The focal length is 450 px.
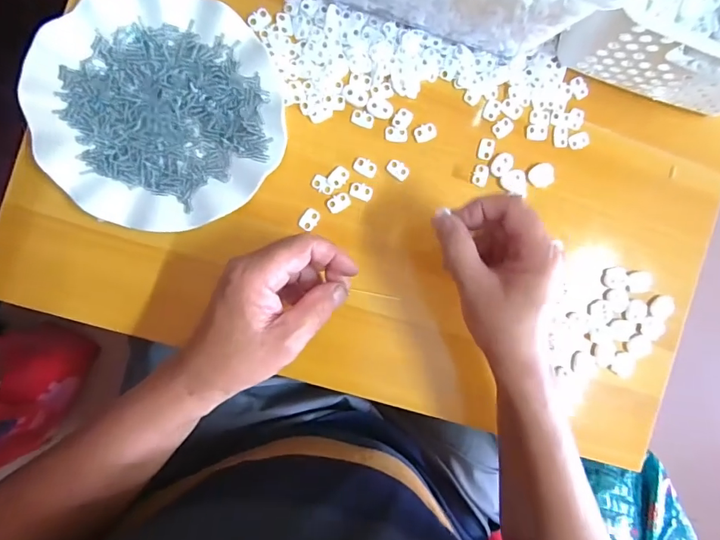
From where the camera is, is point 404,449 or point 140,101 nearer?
point 140,101

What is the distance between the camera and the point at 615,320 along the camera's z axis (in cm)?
40.1

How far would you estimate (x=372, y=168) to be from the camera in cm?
38.6

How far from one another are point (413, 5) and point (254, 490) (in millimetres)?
405

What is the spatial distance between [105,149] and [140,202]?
4.8cm

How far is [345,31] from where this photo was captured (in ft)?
1.24

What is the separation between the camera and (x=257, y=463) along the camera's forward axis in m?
0.36

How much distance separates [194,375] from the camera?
29.3cm

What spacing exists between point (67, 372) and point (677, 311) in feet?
2.84

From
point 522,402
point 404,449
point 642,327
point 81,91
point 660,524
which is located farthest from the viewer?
point 660,524

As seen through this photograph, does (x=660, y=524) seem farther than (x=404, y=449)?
Yes

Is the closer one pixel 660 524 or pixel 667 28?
pixel 667 28

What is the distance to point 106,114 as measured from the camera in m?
0.36

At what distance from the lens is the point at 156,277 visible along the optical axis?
0.38 metres

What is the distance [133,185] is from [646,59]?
413mm

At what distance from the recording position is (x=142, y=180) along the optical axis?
1.199 feet

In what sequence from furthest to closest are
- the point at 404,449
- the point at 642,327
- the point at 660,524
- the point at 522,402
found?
the point at 660,524 > the point at 404,449 > the point at 642,327 > the point at 522,402

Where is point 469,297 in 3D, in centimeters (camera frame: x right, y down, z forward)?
(7.8, 2.0, 30.9)

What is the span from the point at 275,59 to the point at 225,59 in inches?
1.54

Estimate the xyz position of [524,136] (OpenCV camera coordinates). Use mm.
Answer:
(150, -121, 394)

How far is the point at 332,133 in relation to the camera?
0.39 metres

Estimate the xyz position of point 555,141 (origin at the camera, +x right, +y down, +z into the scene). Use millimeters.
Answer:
(180, -118, 397)

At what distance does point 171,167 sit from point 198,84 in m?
0.07
